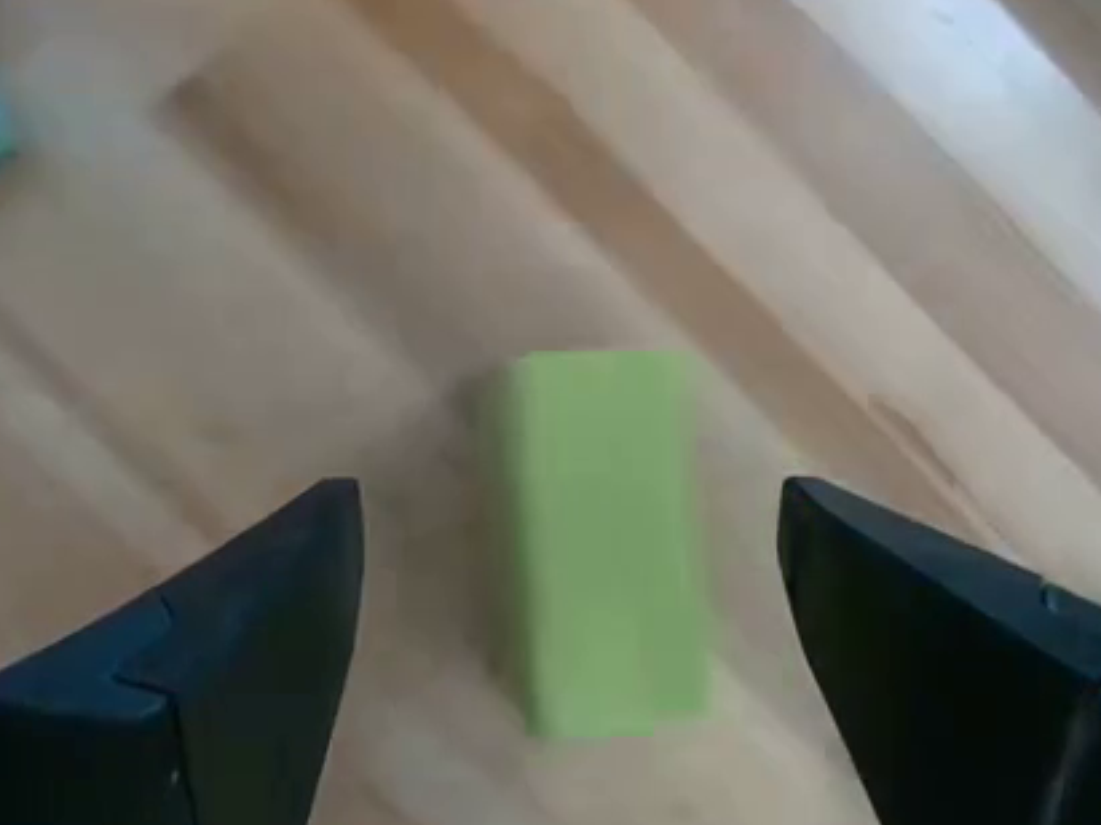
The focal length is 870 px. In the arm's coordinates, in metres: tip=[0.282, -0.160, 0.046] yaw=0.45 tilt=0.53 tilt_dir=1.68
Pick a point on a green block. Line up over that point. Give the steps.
Green block: at (604, 539)
Where the gripper would land: (532, 508)
Gap right in the image ≈ 0.012 m
Gap up in the image ≈ -0.005 m
Image right, in the arm's axes = (cos(yaw), sin(yaw)) = (cos(0.45), sin(0.45)) = (0.900, 0.435)
Image up, in the arm's axes = (-sin(yaw), cos(yaw)) = (-0.435, 0.900)
Move = gap right × image right + gap up × image up = 0.012 × (0.900, 0.435) + (-0.005) × (-0.435, 0.900) = (0.013, 0.001) m
New position = tip + move = (0.282, -0.160) + (0.013, 0.001) = (0.295, -0.159) m
Distance to move = √(0.013² + 0.001²) = 0.013 m
Lined up already (within 0.02 m)? 0.013 < 0.02, so yes
